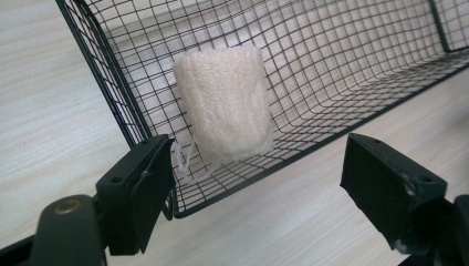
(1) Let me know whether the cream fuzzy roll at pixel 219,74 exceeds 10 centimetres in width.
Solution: nope
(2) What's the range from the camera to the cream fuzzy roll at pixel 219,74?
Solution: 0.150 metres
